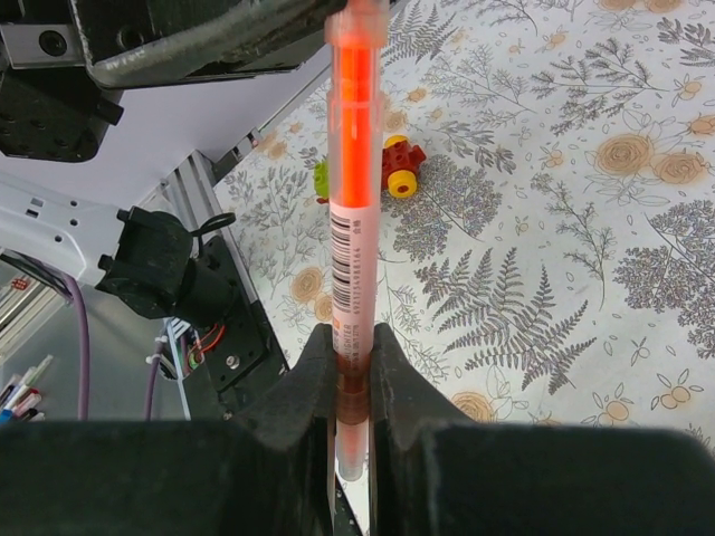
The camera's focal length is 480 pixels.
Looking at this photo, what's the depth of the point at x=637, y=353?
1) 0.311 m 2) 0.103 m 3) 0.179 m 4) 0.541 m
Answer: 1
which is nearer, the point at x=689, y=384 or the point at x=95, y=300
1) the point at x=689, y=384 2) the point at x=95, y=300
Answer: 1
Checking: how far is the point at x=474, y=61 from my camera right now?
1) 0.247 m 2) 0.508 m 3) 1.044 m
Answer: 2
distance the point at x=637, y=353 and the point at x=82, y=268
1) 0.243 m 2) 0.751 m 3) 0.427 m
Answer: 3
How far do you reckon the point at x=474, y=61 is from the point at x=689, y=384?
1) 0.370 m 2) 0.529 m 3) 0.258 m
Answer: 1
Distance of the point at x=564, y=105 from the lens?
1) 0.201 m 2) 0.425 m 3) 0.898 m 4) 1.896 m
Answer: 2
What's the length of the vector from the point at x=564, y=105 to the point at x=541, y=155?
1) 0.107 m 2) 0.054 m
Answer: 2
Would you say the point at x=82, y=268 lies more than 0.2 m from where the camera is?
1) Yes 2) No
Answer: 1
